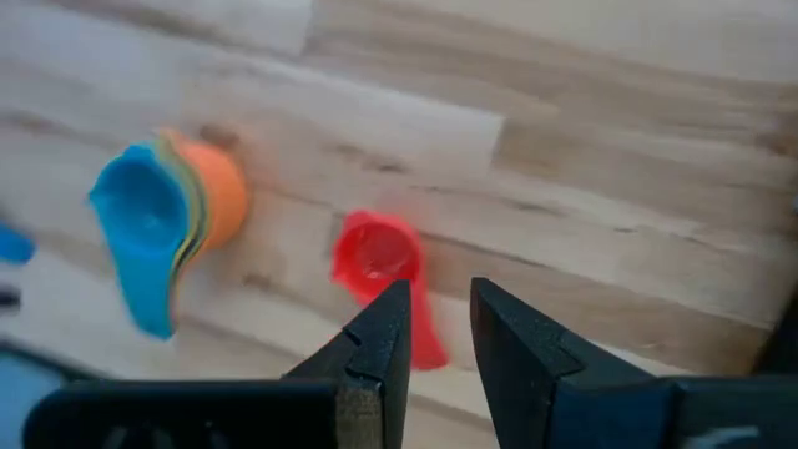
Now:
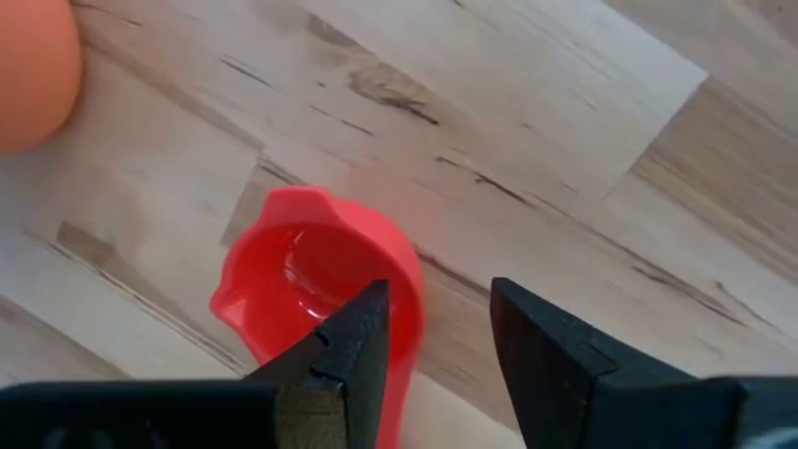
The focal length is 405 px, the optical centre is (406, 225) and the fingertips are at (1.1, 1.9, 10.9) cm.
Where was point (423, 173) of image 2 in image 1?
[406, 195]
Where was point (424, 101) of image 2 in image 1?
[395, 165]
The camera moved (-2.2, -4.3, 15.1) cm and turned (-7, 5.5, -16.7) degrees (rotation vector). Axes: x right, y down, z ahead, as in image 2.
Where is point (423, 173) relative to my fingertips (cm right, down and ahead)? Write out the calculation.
Match in image 1: (406, 195)
Lens distortion: small
Without the rotation = (406, 195) rotated by (7, -5.5, 16.7) degrees = (383, 141)
Shift in x = 383 − 423 = -40 px
Pixels from centre = 383 − 406 = -23 px
Depth = (focal length × move right − pixels from centre × move ahead) / shift = (405 × (-2.2) − (-23) × 15.1) / (-40) = (-891 − (-347.3)) / (-40) = -543.7 / (-40) = 13.6 cm
Right of the camera = (x − centre x) × depth / focal length = (423 − 406) × 13.6 / 405 = 0.6 cm
Down from the camera = (y − centre y) × depth / focal length = (173 − 225) × 13.6 / 405 = -1.7 cm
From the fingertips = (right, down, depth) − fingertips = (0.6, -1.7, 13.6) − (1.1, 1.9, 10.9) = (-0.5, -3.6, 2.7) cm
If I closed now, would that point be between the fingertips? no
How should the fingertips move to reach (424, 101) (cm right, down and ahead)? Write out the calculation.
Match in image 1: (395, 165)
Lens distortion: small
Without the rotation = (395, 165) rotated by (7, -5.5, 16.7) degrees = (381, 107)
Shift in x = 381 − 424 = -43 px
Pixels from centre = 381 − 406 = -25 px
Depth = (focal length × move right − pixels from centre × move ahead) / shift = (405 × (-2.2) − (-25) × 15.1) / (-43) = (-891 − (-377.5)) / (-43) = -513.5 / (-43) = 11.9 cm
Right of the camera = (x − centre x) × depth / focal length = (424 − 406) × 11.9 / 405 = 0.5 cm
Down from the camera = (y − centre y) × depth / focal length = (101 − 225) × 11.9 / 405 = -3.6 cm
From the fingertips = (right, down, depth) − fingertips = (0.5, -3.6, 11.9) − (1.1, 1.9, 10.9) = (-0.6, -5.5, 1.0) cm
If I closed now, would that point be between the fingertips? no
